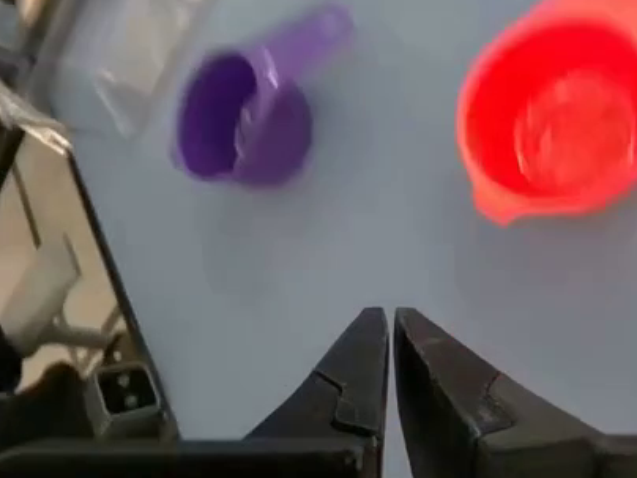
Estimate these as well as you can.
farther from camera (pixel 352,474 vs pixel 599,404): Pixel 599,404
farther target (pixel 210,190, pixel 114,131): Pixel 114,131
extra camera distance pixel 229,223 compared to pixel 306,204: 5 cm
